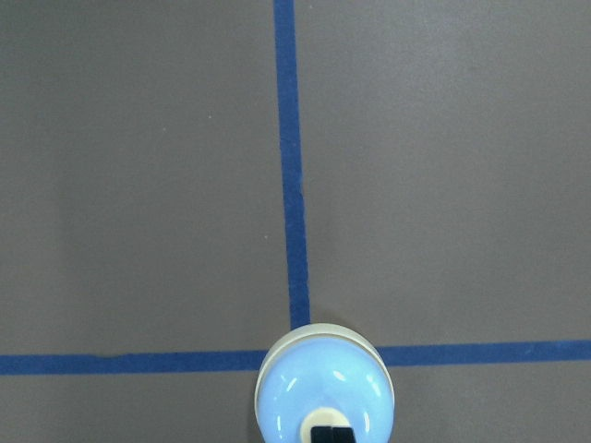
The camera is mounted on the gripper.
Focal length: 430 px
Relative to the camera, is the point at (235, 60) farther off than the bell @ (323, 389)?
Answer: Yes
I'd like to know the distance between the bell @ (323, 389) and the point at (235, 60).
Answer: Approx. 15.9 cm
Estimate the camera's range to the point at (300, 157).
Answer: Approx. 21.1 cm
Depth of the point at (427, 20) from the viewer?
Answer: Approx. 21.0 cm
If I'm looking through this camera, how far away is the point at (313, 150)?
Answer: Approx. 21.1 cm
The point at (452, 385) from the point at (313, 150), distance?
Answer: Approx. 13.4 cm
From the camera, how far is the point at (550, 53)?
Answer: Approx. 20.8 cm
